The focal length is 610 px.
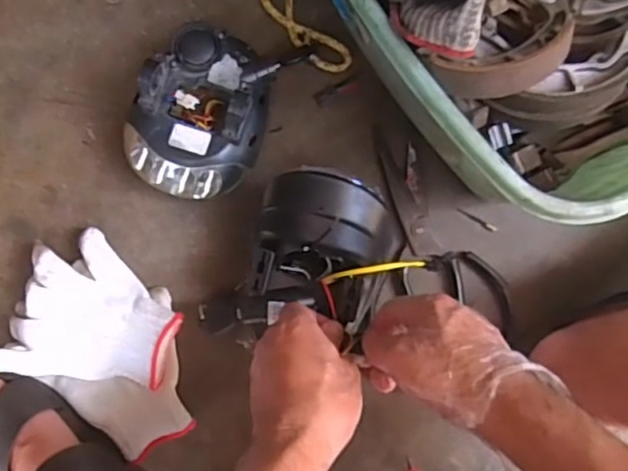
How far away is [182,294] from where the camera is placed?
0.56 metres

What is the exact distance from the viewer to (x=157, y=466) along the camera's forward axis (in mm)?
549

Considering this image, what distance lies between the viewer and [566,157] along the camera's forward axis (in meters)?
0.53

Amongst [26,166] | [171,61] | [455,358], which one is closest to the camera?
[455,358]

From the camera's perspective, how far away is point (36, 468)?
48.4cm

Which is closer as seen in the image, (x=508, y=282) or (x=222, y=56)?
(x=222, y=56)

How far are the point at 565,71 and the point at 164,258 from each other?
35.8 centimetres

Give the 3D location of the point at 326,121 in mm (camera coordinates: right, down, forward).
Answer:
(10, -107, 575)

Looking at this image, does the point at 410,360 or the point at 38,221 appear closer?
the point at 410,360

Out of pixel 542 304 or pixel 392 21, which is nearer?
pixel 392 21

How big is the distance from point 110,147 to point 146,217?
77 millimetres

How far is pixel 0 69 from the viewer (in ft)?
1.89

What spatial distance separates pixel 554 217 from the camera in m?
0.41

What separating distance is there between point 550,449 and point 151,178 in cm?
36.5

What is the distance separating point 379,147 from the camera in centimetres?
57.0

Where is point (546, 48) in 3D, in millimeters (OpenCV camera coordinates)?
(148, -123, 421)

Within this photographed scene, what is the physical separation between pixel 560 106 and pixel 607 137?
11.9 cm

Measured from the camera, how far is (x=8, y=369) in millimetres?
500

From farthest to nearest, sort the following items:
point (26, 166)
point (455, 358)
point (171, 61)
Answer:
point (26, 166), point (171, 61), point (455, 358)

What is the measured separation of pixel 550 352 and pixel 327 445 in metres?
0.23

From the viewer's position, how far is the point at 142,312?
0.53m

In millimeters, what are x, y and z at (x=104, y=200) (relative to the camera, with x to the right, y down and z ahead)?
(-201, -34, 563)

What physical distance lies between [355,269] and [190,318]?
173 millimetres
